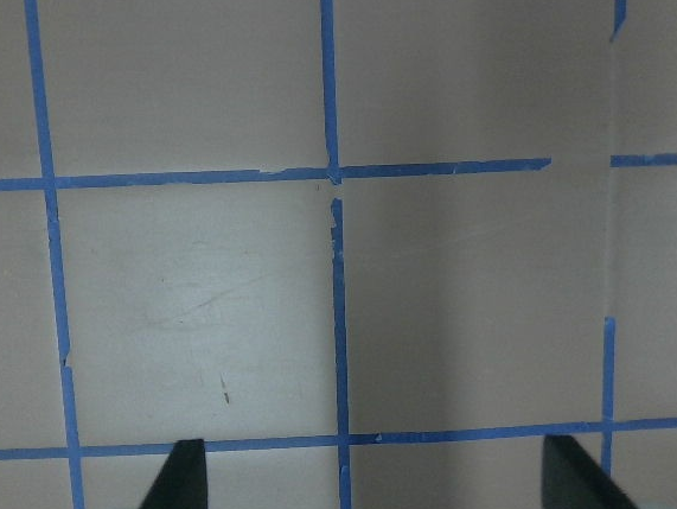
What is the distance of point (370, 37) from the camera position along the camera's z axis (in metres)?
0.45

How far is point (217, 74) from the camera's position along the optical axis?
0.45 meters

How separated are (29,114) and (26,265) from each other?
12.6cm

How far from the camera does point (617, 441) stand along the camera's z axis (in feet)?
1.66

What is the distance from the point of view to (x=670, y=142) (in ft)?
1.55

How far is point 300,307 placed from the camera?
0.48 m

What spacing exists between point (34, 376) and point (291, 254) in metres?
0.25

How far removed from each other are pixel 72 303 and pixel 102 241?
0.06 meters

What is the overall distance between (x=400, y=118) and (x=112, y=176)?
0.807 feet

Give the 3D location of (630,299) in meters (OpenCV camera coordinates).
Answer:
(0.257, 0.040, 0.489)

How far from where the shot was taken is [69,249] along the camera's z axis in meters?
0.46

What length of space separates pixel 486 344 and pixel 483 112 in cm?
20.1

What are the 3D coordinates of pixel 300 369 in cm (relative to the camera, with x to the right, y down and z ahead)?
(-3.4, 10.2, 48.6)

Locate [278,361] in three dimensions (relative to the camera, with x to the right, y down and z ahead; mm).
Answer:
(-53, 94, 484)

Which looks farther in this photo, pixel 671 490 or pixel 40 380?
pixel 671 490

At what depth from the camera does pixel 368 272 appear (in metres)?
0.48

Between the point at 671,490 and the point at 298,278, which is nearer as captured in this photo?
the point at 298,278

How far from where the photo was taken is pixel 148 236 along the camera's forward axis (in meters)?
0.47

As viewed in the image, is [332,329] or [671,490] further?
[671,490]

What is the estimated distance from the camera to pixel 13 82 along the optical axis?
1.454 ft

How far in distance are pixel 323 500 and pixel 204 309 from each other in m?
0.21
